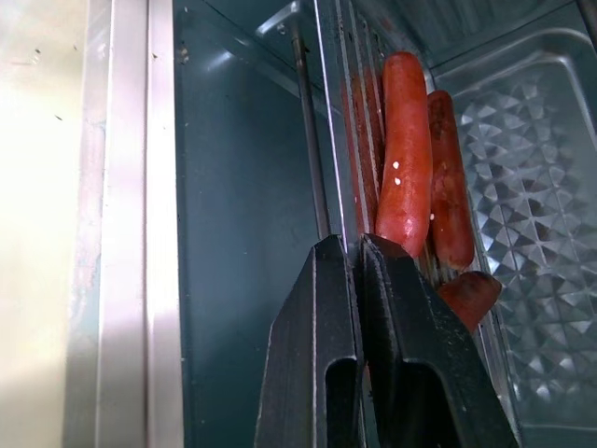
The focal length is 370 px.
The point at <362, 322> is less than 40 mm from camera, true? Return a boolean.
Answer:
False
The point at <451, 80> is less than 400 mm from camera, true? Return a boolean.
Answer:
True
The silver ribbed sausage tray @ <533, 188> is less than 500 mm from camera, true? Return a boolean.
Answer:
True
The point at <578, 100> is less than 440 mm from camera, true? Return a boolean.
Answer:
True
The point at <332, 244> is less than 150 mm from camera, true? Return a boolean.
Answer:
True
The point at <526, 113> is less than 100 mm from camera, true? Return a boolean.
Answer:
False
